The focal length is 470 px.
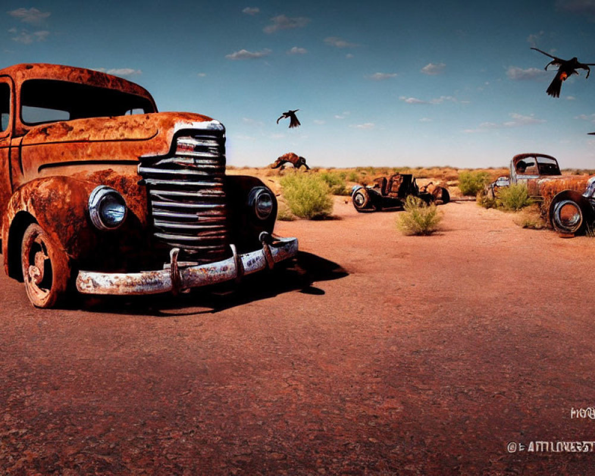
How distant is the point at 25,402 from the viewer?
2.51 metres

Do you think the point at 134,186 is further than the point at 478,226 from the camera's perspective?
No

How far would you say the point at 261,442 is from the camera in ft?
7.15

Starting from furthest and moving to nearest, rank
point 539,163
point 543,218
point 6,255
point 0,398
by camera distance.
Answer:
1. point 539,163
2. point 543,218
3. point 6,255
4. point 0,398

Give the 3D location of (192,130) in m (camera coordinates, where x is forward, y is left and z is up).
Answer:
(4.13, 0.92, 0.94)

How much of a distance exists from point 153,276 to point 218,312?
74cm

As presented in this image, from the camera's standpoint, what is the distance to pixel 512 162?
13.8 metres

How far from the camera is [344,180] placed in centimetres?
2742

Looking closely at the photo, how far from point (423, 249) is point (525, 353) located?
16.5 feet

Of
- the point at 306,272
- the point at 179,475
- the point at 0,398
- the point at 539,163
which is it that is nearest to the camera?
the point at 179,475

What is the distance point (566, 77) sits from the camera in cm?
1005

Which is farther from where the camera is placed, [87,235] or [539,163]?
[539,163]

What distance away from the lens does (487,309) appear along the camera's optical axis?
4.43 m

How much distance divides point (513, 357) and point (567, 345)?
55 centimetres

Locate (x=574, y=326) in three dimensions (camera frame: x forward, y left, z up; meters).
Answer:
(3.91, -2.30, -0.74)

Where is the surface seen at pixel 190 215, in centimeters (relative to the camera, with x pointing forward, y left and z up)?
(420, 95, 20)

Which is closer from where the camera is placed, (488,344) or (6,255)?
(488,344)

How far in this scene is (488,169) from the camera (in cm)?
6147

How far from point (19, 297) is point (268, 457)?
3.69 metres

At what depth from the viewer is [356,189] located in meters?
15.8

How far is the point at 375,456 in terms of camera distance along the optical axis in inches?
82.0

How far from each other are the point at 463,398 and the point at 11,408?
2425mm

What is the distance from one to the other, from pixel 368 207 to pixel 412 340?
12.5 metres
